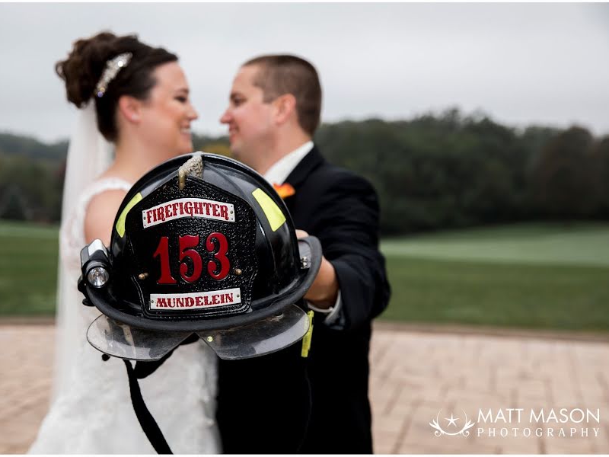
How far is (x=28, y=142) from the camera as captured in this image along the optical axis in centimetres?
2116

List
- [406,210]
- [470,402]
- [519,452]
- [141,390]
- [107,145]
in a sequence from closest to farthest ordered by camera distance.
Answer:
[141,390], [107,145], [519,452], [470,402], [406,210]

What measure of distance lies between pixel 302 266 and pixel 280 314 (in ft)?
0.42

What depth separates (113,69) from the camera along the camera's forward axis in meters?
2.61

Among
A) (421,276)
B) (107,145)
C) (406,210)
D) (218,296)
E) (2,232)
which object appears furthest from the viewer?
(406,210)

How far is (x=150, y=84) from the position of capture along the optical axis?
2.55 m

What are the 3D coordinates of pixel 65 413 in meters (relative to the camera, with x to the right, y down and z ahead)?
(-0.88, 0.68, 2.47)

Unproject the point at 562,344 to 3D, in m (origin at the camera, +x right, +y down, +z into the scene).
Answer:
(3.07, 1.38, 8.14)

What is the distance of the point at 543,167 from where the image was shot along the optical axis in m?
22.7

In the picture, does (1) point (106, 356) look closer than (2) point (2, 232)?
Yes

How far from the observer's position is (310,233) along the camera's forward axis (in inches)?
89.7

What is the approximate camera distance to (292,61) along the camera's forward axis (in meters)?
2.79

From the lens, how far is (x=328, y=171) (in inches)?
95.6

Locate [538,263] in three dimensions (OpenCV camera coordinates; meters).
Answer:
(5.75, 0.87, 16.77)

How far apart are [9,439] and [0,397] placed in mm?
1075

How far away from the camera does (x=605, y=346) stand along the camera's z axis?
26.7 feet

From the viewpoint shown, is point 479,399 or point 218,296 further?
point 479,399

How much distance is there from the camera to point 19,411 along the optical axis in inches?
215

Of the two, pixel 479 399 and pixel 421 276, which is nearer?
pixel 479 399

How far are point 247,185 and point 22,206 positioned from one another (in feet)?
68.5

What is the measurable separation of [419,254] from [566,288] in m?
6.44

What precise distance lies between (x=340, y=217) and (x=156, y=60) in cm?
99

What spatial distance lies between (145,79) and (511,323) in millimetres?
8220
